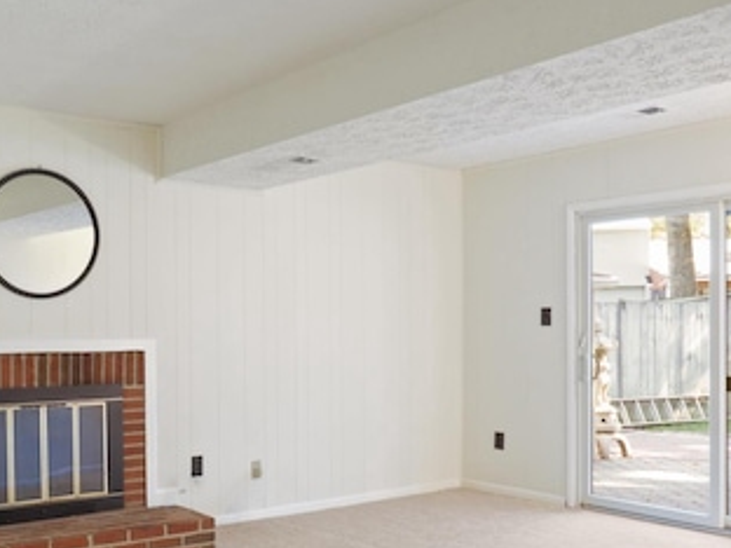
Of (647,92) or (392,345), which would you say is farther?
(392,345)

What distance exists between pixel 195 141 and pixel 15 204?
1011mm

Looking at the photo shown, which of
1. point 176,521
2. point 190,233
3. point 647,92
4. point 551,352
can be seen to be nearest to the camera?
point 647,92

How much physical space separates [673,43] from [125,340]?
3020 millimetres

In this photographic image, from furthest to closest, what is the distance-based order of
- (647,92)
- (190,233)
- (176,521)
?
(190,233) > (176,521) > (647,92)

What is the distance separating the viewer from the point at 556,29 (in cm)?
306

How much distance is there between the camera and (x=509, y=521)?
17.6ft

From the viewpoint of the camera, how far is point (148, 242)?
4.85 m

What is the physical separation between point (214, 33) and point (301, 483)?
121 inches

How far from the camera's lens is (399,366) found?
6.19 m

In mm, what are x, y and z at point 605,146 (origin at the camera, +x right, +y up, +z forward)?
(1465, 779, 5894)

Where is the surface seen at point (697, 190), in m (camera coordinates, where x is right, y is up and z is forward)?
(1.86, 0.45, 5.45)

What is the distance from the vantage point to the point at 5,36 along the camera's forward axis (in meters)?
3.31

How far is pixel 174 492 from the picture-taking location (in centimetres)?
478

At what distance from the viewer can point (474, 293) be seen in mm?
6607

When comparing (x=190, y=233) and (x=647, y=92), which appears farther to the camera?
(x=190, y=233)

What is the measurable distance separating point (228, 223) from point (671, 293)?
108 inches

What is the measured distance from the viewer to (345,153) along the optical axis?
4413 millimetres

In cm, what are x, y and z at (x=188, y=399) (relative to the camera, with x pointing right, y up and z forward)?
(-104, -73, 493)

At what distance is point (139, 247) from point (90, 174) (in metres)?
0.49

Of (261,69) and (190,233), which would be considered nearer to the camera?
(261,69)

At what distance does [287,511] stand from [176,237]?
1.87 m

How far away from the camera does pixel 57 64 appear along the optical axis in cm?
370
